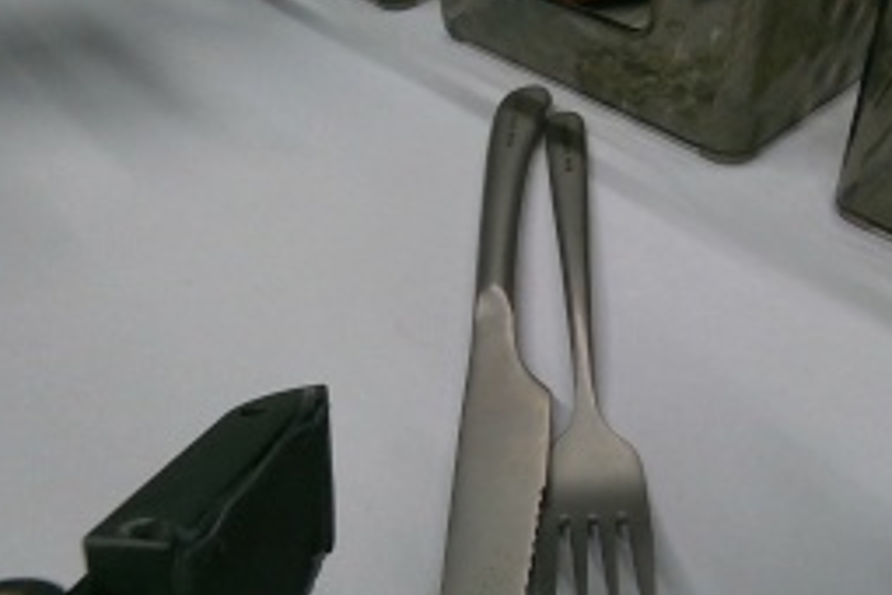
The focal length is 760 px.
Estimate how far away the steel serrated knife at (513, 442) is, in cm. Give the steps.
True size ~ 1.9 cm
Edges: (460, 436), (547, 446)
Size in pixels = sqrt((547 - 460)**2 + (446 - 436)**2) = 88 px
Distance = focal length * true size / size in pixels = 760 * 1.9 / 88 = 16.4 cm
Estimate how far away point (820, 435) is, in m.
0.17
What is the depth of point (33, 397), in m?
0.19
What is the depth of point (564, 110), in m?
0.26
